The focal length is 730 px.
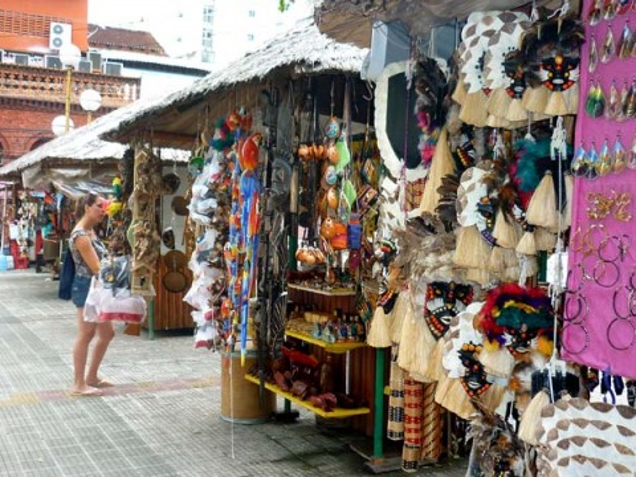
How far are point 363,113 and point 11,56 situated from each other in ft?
78.0

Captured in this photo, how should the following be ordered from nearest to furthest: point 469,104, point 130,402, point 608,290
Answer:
point 608,290 < point 469,104 < point 130,402

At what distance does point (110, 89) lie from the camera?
84.0ft

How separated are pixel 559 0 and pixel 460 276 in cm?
115

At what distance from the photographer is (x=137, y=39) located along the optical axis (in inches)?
1487

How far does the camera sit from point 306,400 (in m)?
4.71

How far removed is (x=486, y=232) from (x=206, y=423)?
330cm

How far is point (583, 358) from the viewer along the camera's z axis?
2416 mm

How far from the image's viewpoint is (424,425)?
4163 mm

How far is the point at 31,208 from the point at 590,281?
17.7 meters

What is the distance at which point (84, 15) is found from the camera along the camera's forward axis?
29.9 meters

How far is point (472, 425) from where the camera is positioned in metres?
2.93

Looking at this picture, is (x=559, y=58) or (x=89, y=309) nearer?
(x=559, y=58)

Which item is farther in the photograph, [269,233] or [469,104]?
[269,233]

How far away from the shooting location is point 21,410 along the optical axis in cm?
572

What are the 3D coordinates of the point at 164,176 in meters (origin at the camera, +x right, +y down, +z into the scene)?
(-1.74, -0.70, 8.25)

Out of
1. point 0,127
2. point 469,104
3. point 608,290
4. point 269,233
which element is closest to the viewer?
point 608,290

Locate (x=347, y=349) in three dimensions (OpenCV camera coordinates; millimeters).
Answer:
(187, 695, 4554)

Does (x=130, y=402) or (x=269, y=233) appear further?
(x=130, y=402)

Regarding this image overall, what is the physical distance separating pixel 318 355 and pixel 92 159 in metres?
6.39

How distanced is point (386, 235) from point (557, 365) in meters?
1.36

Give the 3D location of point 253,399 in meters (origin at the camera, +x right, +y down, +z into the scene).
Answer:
(-0.47, 1.18, 5.32)

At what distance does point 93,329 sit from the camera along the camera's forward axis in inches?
240
